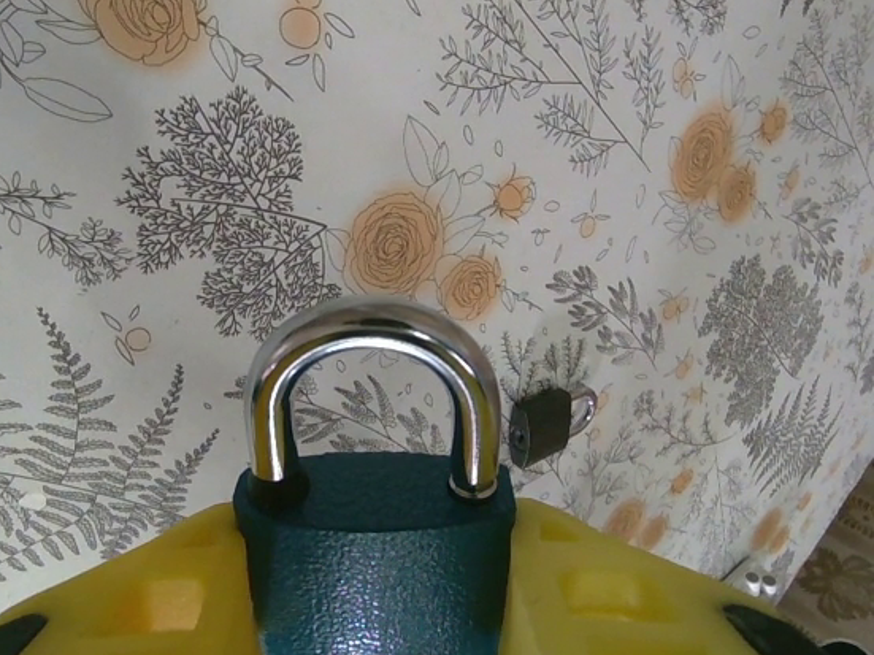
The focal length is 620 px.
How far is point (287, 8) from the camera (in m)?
0.17
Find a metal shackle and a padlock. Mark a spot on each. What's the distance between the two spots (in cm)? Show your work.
Metal shackle: pixel (340, 325), depth ≈ 7.6 cm
Padlock: pixel (378, 551), depth ≈ 7.9 cm
Gap in the image plane ≈ 2.9 cm
Depth gap = 7.9 - 7.6 = 0.3 cm
Total distance = sqrt(gap in the image plane^2 + depth gap^2) = sqrt(2.9^2 + 0.3^2) = 2.9 cm
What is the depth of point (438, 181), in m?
0.22
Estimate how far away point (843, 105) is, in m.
0.34
